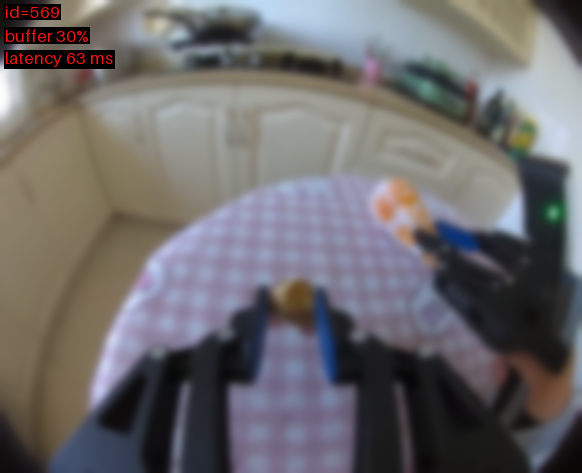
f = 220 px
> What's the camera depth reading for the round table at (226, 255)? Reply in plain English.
Seen from the camera, the round table at (226, 255) lies at a depth of 19.5 cm.
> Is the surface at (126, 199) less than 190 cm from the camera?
Yes.
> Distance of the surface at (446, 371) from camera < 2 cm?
No.
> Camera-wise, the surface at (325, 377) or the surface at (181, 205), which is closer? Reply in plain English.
Of the surface at (325, 377) and the surface at (181, 205), the camera is closer to the surface at (325, 377).
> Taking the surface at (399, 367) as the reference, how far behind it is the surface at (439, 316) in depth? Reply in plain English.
With the surface at (399, 367) set to zero depth, the surface at (439, 316) sits at 11.4 cm.
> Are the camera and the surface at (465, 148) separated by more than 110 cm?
No.
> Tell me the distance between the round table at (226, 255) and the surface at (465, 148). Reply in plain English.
The segment joining the round table at (226, 255) and the surface at (465, 148) has a length of 84.4 cm.
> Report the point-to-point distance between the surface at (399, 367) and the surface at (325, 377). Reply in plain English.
The vector from the surface at (399, 367) to the surface at (325, 377) has a length of 9.3 cm.
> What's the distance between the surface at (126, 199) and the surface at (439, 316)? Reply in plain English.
The segment joining the surface at (126, 199) and the surface at (439, 316) has a length of 133.1 cm.
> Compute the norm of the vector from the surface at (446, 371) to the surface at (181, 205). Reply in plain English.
As the crow flies, the surface at (446, 371) to the surface at (181, 205) is 108.8 cm.
